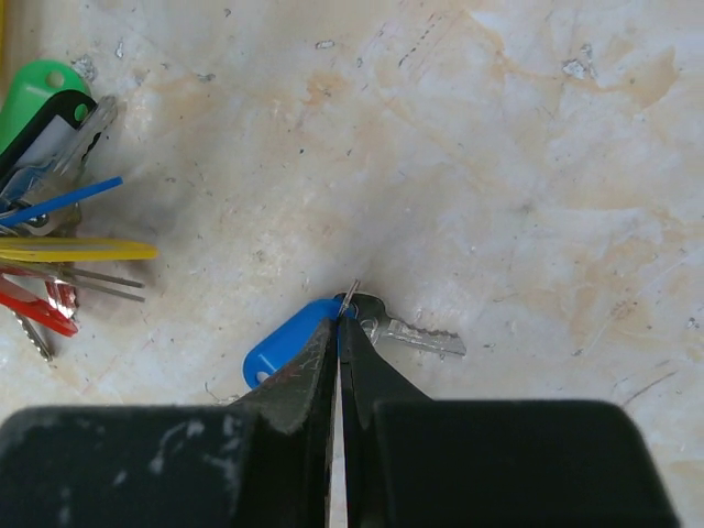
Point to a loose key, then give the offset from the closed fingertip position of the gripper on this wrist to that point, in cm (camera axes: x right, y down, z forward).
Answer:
(416, 333), offset (2.8, 0.4, 1.1)

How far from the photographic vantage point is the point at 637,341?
158 mm

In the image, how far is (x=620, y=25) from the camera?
0.472 ft

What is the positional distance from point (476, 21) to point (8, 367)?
21.4 cm

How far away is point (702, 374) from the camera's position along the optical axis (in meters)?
0.160

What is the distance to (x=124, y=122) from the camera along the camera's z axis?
15.1 cm

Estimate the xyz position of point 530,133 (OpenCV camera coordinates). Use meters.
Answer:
(0.062, -0.047, 0.149)

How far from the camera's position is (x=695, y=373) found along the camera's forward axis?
0.160 meters

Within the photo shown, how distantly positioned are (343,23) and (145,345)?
0.448 feet

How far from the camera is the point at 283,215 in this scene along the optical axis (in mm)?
155

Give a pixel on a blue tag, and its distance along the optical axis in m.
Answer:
(282, 345), 0.155 m

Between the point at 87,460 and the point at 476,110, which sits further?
the point at 476,110

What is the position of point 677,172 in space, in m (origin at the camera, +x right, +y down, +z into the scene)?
(0.115, -0.034, 0.150)

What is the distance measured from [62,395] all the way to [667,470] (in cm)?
23.6

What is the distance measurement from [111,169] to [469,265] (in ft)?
0.437

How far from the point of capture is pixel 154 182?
15.4cm

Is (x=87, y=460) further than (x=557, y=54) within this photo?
No

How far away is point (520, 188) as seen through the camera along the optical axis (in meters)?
0.152

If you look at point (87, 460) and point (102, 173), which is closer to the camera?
point (87, 460)

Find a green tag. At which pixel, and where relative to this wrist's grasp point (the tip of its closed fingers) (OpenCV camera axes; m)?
(42,96), offset (-0.100, -0.077, -0.007)
